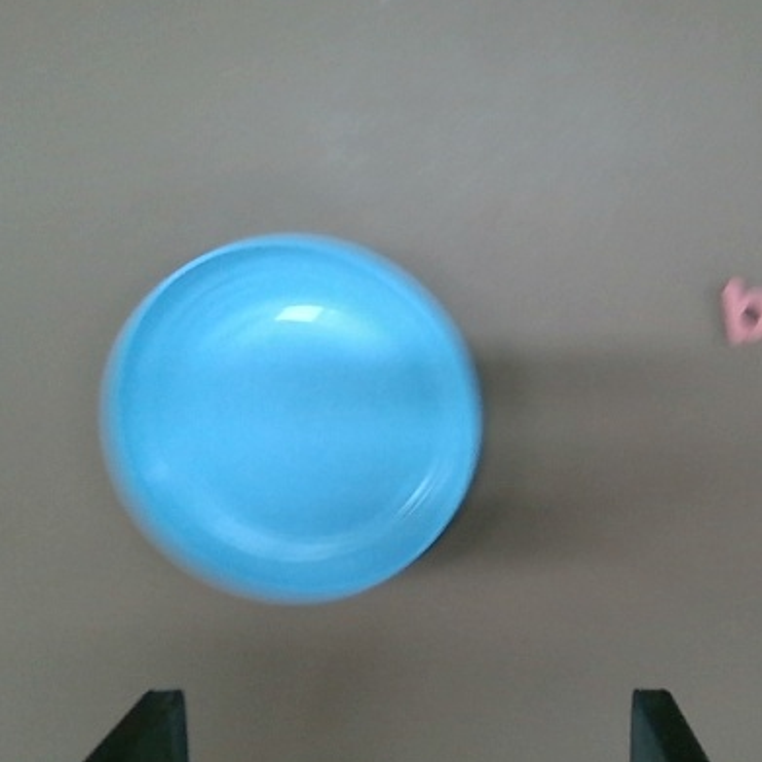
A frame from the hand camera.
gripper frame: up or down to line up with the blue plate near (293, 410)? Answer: Up.
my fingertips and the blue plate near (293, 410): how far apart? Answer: 10.9 in.
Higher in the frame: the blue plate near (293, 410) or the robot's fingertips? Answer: The blue plate near (293, 410).
